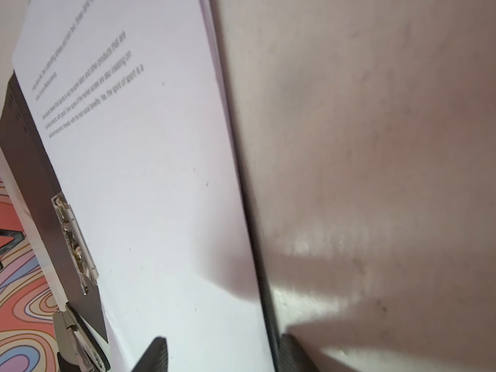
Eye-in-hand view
Should the hand be moved left or right to match up with the paper at [115, 57]? -> left
Report the paper at [115, 57]'s offset above or below the gripper's aim line in the gripper frame. [meters] -> up 0.094
depth of the paper at [115, 57]
[meters] -> 0.103
